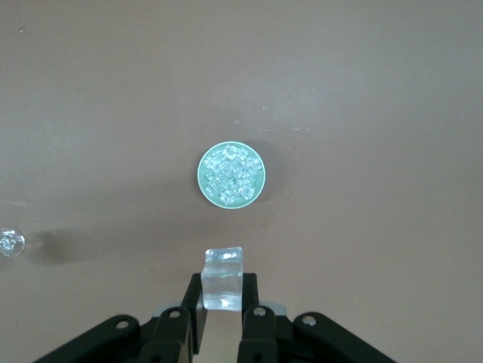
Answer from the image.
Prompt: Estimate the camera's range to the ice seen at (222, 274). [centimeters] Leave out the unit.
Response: 15

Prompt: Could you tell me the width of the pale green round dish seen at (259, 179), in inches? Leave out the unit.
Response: 5

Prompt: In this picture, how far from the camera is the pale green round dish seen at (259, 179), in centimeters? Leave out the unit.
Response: 58

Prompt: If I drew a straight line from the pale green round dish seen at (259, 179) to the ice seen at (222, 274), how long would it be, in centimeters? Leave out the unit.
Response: 44

